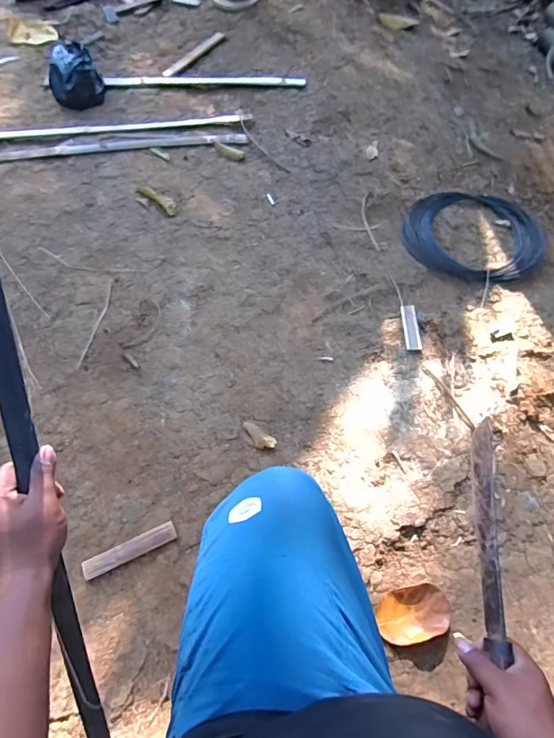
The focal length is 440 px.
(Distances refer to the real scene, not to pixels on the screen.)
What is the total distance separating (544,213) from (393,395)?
2.487ft

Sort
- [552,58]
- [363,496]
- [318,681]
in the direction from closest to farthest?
[318,681] → [363,496] → [552,58]

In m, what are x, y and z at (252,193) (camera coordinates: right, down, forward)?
(-0.072, -0.505, 1.286)

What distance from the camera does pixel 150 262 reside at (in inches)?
45.74

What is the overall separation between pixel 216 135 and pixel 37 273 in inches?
27.40

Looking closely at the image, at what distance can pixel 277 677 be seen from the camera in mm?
407

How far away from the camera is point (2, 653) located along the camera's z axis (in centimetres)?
36.4

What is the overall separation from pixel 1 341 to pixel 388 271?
0.927 m

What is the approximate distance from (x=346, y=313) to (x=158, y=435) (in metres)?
0.527

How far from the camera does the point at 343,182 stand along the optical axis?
4.310ft

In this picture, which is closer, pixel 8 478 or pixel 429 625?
pixel 8 478

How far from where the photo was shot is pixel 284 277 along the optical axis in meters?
1.142

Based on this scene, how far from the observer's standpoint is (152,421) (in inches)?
37.53

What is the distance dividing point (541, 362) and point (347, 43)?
53.85 inches

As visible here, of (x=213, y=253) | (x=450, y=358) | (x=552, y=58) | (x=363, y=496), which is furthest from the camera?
(x=552, y=58)

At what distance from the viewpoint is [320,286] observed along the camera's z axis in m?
1.128

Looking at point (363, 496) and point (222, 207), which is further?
point (222, 207)

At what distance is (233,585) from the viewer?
463mm

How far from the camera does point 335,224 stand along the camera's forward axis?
123.4 cm

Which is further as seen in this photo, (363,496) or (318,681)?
(363,496)

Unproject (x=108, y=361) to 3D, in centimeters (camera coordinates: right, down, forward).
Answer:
(-39.4, -1.8, 103.7)

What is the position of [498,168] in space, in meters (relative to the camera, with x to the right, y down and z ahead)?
(0.667, -0.602, 1.340)

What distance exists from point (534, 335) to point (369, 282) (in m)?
0.410
